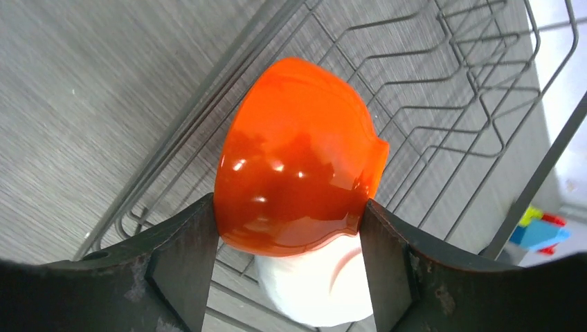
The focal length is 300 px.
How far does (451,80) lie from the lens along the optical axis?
33.9 centimetres

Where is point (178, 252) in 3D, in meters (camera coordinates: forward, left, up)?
(0.091, 0.035, -0.026)

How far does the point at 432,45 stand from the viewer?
0.314 metres

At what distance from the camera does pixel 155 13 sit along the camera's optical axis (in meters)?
0.194

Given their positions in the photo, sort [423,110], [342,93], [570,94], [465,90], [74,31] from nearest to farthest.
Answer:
1. [342,93]
2. [74,31]
3. [423,110]
4. [465,90]
5. [570,94]

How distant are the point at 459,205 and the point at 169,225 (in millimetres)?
400

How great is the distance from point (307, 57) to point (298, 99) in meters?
0.140

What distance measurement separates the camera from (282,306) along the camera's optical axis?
218mm

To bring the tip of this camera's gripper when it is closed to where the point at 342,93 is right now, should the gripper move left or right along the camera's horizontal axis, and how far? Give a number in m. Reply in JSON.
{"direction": "right", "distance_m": 0.025}

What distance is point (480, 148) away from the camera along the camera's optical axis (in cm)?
39.5

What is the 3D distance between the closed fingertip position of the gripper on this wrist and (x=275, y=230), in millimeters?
24

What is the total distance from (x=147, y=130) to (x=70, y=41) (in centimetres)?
6.6

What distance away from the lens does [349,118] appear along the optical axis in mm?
134

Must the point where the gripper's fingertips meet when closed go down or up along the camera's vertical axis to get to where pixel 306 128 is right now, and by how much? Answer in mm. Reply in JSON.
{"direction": "up", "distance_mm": 32}

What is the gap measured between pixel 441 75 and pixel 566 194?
0.452 metres

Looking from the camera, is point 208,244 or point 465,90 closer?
point 208,244

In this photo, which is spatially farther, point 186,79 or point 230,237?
point 186,79

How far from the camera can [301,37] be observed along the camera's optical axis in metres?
0.244

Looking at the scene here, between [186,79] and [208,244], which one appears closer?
[208,244]

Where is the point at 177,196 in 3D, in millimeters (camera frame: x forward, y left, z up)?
(226, 89, -22)

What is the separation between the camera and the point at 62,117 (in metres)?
0.183

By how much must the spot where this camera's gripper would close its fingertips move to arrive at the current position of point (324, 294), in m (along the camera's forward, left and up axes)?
(0.052, -0.023, -0.070)

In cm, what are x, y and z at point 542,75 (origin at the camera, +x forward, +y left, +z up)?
(42.6, -35.6, 13.3)

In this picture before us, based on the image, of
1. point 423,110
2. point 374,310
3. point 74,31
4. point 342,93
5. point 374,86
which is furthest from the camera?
point 423,110

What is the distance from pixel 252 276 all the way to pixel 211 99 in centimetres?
16.0

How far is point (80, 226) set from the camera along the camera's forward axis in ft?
0.658

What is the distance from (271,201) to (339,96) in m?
0.057
